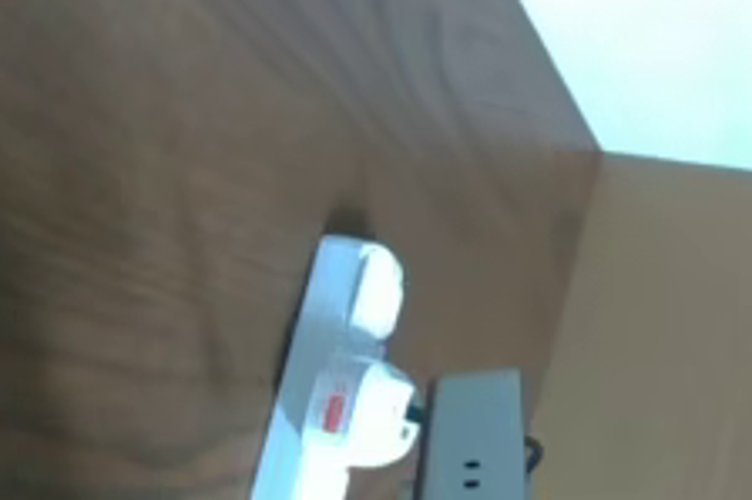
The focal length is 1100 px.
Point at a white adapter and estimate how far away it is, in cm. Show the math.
Location: (344, 427)
Endpoints: (265, 434), (385, 466)
Apparent size = sqrt((385 - 265)**2 + (466 - 434)**2) = 124 px
Real size ~ 6.0 cm
Distance = focal length * real size / apparent size = 1100 * 6.0 / 124 = 53.2 cm
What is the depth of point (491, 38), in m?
0.69
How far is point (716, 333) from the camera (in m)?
0.90
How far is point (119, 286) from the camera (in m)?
0.41
